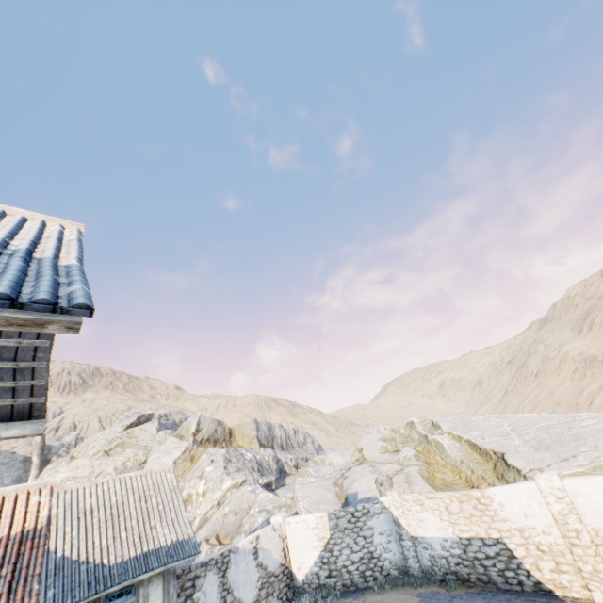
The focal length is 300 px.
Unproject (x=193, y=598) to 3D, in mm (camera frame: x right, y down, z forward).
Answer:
(-3723, 10260, 10406)

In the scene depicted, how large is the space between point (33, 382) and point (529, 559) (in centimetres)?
1519

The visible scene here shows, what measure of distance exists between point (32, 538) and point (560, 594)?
581 inches

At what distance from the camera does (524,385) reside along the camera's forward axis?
70.1 meters

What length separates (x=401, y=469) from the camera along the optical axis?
722 inches

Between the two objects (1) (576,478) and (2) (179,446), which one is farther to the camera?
(2) (179,446)

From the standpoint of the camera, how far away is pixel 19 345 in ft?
17.0

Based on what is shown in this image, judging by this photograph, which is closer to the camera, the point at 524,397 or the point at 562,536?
the point at 562,536

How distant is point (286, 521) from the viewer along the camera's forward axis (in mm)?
14844

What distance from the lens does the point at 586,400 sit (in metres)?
47.1

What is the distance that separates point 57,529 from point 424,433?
2080 centimetres

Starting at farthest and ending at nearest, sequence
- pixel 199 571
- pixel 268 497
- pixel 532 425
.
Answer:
pixel 268 497, pixel 532 425, pixel 199 571

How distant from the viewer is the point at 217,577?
446 inches

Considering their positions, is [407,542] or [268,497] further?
[268,497]

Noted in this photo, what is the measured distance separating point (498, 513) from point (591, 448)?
16.1 ft

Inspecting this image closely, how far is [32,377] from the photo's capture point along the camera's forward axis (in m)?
5.46

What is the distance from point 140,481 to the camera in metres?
12.1

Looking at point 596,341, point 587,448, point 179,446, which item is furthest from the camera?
point 596,341

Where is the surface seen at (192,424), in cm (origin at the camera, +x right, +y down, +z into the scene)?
(-1233, 1393, 3416)

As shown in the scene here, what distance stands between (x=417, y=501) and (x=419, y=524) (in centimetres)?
87

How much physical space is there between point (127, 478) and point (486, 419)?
747 inches

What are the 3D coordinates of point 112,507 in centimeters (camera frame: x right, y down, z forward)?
(-679, 740, 1084)

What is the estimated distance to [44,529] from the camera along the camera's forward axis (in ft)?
21.5
